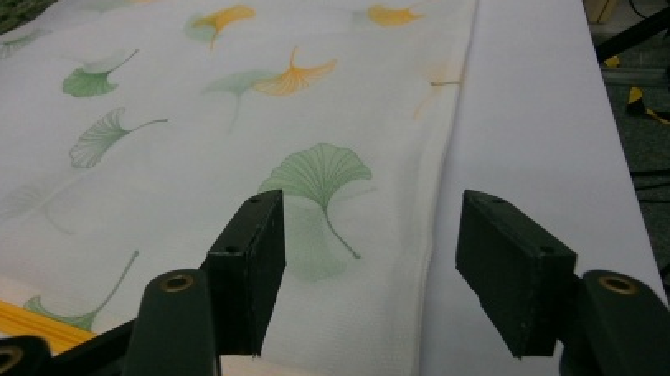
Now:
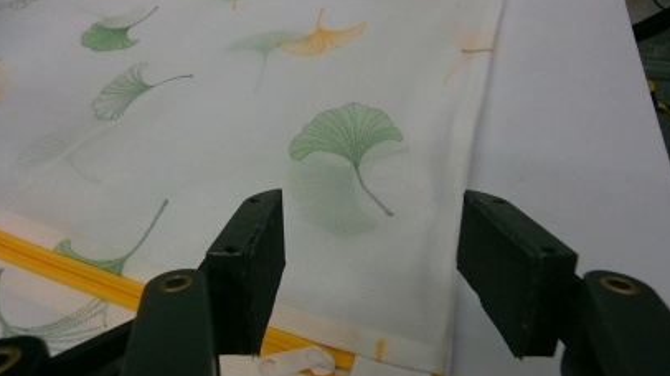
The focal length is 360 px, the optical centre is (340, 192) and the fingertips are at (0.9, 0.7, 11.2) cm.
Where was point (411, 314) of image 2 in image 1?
[376, 362]
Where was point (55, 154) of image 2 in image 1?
[30, 205]
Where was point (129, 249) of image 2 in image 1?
[99, 304]
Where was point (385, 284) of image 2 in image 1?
[351, 331]
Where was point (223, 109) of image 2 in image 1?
[197, 153]
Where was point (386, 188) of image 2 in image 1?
[354, 230]
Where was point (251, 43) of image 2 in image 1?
[226, 84]
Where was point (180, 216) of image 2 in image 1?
[151, 267]
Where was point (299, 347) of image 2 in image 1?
out of view
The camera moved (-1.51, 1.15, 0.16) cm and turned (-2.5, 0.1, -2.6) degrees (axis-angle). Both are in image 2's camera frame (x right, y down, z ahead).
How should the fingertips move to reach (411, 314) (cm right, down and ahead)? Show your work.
Match in image 1: (376, 362)
Lens distortion: small
With the camera's turn undone = (376, 362) rotated by (2.5, -0.1, 2.6) degrees = (367, 345)
Shift in x = 367 − 411 = -44 px
Pixels from centre = 367 − 340 = 27 px
Depth = (focal length × move right − pixels from centre × move ahead) / shift = (360 × (-1.51) − 27 × 0.16) / (-44) = (-543.6 − 4.32) / (-44) = -547.92 / (-44) = 12.5 cm
Right of the camera = (x − centre x) × depth / focal length = (411 − 340) × 12.5 / 360 = 2.5 cm
Down from the camera = (y − centre y) × depth / focal length = (314 − 192) × 12.5 / 360 = 4.2 cm
From the fingertips = (right, down, depth) − fingertips = (2.5, 4.2, 12.5) − (0.9, 0.7, 11.2) = (1.6, 3.5, 1.3) cm
If I closed now, would that point be between the fingertips? no
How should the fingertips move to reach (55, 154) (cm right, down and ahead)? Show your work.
Match in image 1: (30, 205)
Lens distortion: small
With the camera's turn undone = (30, 205) rotated by (2.5, -0.1, 2.6) degrees = (29, 175)
Shift in x = 29 − 55 = -26 px
Pixels from centre = 29 − 340 = -311 px
Depth = (focal length × move right − pixels from centre × move ahead) / shift = (360 × (-1.51) − (-311) × 0.16) / (-26) = (-543.6 − (-49.76)) / (-26) = -493.84 / (-26) = 19.0 cm
Right of the camera ≈ -15.3 cm
Down from the camera ≈ -2.1 cm
From the fingertips = (right, down, depth) − fingertips = (-15.3, -2.1, 19.0) − (0.9, 0.7, 11.2) = (-16.2, -2.8, 7.8) cm
If I closed now, would that point be between the fingertips? no
